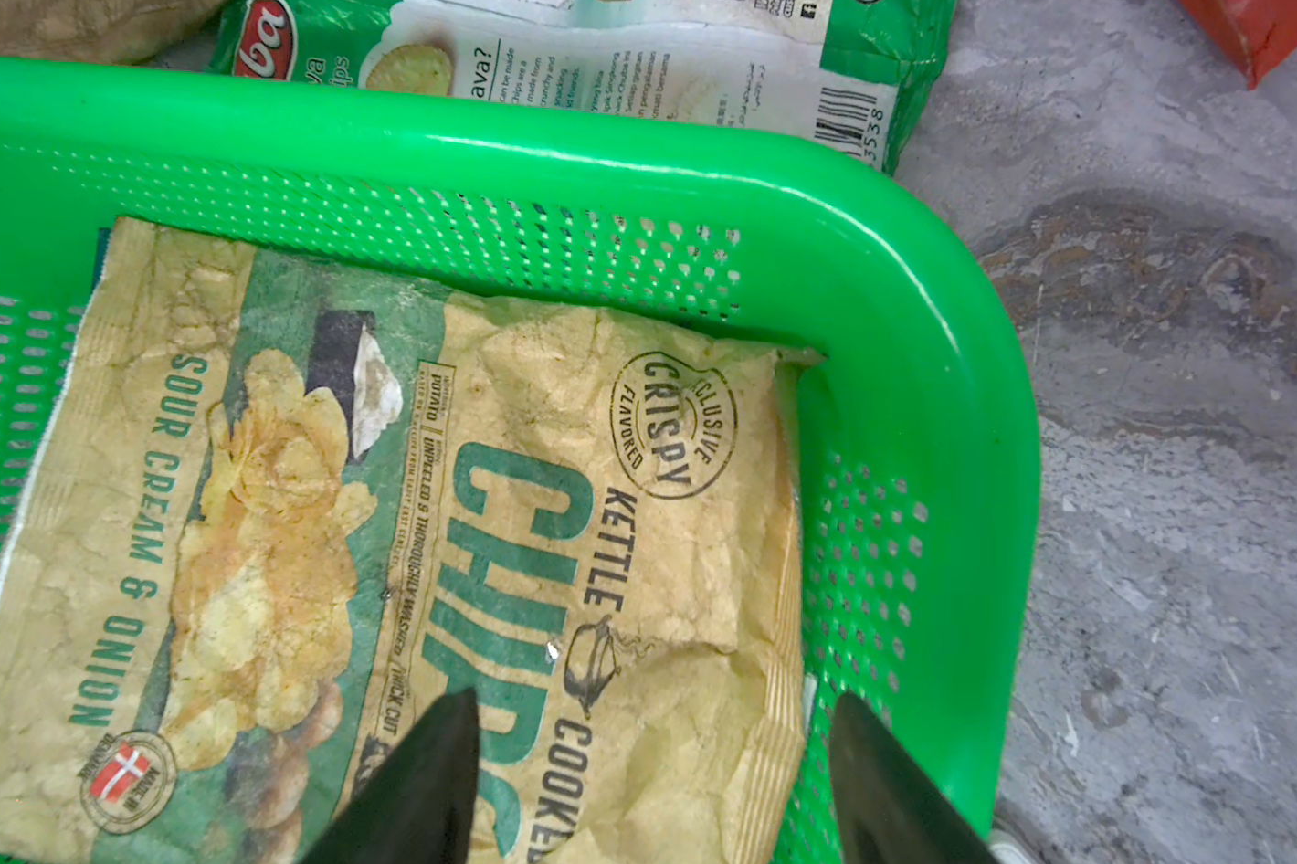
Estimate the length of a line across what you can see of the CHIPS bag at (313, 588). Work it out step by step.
Actual size ≈ 27.2 cm
Opposite edges: (11, 531), (802, 681)
Size in the image = √((802 - 11)² + (681 - 531)²) = 805 px
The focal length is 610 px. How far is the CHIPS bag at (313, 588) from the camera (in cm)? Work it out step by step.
Distance = focal length × actual size / size in the image = 610 × 27.2 / 805 = 20.6 cm
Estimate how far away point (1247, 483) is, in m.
0.198
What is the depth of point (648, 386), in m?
0.192
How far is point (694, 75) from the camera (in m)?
0.226
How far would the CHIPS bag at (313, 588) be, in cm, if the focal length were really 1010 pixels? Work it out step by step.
Distance = focal length × actual size / size in the image = 1010 × 27.2 / 805 = 34.1 cm
